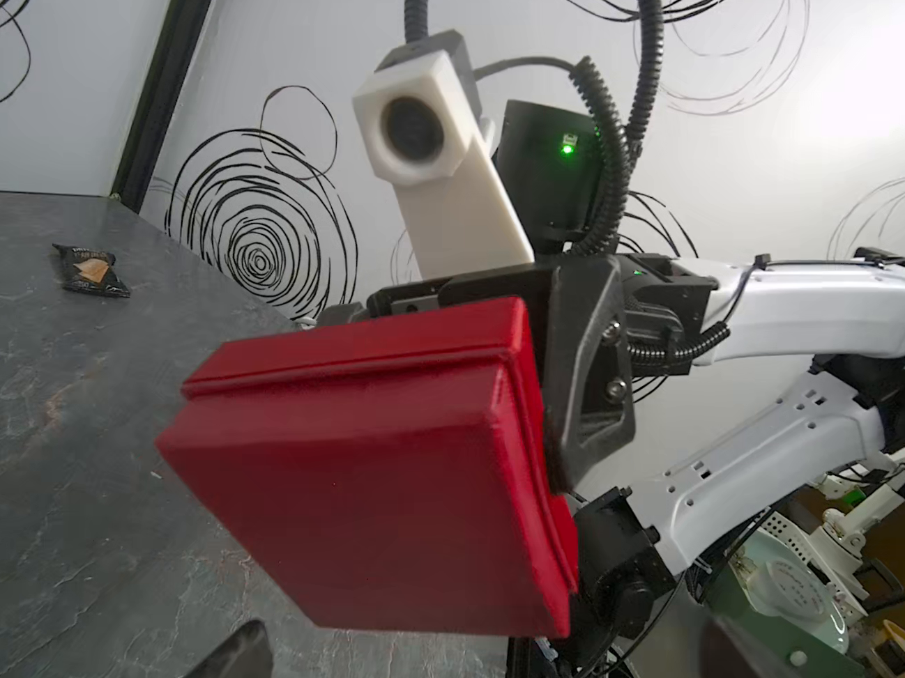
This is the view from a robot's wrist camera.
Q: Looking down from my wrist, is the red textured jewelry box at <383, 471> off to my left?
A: Yes.
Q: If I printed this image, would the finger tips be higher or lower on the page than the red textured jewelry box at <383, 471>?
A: In the image, the finger tips appear lower than the red textured jewelry box at <383, 471>.
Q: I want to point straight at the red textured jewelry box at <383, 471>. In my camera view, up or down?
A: Looks like up.
